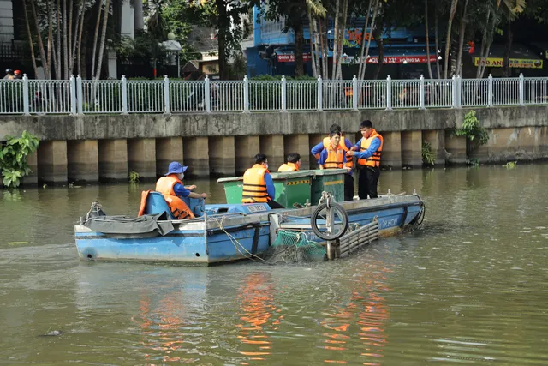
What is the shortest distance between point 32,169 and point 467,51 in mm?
21576

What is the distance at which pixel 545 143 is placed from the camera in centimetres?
3023

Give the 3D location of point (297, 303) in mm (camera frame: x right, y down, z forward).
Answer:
(272, 1395, 10820)

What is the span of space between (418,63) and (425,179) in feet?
51.9

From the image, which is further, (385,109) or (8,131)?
(385,109)

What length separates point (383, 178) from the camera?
25.5m

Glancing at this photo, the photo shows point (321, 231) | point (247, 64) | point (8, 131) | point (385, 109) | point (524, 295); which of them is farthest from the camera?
point (247, 64)

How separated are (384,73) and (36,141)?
804 inches

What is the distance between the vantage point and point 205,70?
171 feet

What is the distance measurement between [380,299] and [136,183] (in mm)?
14638

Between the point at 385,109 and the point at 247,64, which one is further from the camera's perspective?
the point at 247,64

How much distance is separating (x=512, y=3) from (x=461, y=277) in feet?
71.1

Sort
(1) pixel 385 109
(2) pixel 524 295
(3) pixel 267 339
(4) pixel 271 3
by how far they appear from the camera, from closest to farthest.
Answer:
(3) pixel 267 339 < (2) pixel 524 295 < (1) pixel 385 109 < (4) pixel 271 3

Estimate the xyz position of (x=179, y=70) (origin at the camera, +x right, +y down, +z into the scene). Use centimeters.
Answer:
(-383, -454, 3788)

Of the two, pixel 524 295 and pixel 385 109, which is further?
pixel 385 109

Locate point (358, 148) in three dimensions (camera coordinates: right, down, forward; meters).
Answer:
(1.54, -0.63, 17.12)

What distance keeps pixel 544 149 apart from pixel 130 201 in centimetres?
1519

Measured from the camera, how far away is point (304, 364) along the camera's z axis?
27.9 ft

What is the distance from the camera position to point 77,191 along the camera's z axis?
23.2 metres

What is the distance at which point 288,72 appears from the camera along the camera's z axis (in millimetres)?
39656

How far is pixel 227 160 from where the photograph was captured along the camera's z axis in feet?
85.3

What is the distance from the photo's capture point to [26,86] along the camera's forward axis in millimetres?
23875

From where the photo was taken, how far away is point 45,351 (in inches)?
356
